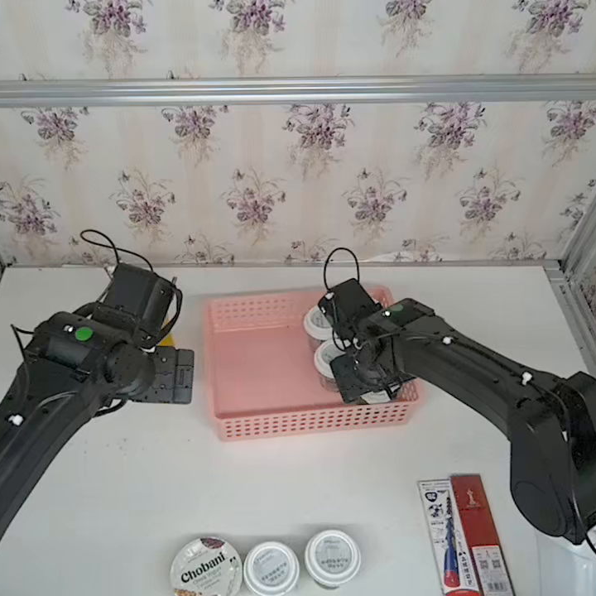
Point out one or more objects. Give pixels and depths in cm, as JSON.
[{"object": "Chobani yogurt cup", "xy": [206, 574], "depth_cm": 79.7}]
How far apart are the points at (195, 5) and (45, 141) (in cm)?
35.4
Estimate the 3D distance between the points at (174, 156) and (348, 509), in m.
0.669
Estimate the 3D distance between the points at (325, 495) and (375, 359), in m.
0.299
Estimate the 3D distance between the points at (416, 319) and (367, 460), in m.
0.359
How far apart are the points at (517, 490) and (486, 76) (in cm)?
70.8
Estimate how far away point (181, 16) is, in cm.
90.5
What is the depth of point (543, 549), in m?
0.598
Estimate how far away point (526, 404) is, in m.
0.543
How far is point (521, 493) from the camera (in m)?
0.564
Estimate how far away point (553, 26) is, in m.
0.924
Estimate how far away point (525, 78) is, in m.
0.976
